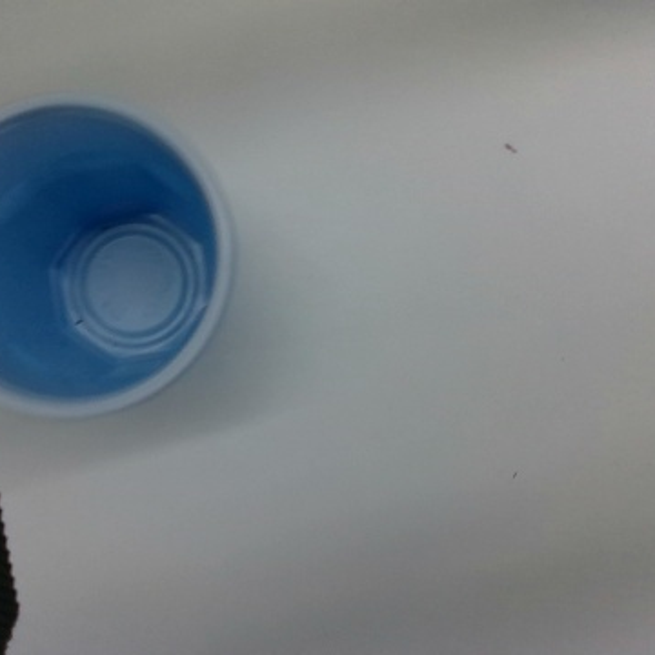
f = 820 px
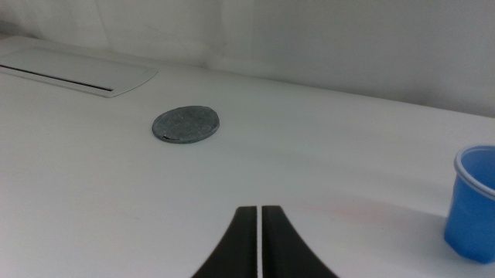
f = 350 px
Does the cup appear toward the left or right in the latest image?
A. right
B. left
A
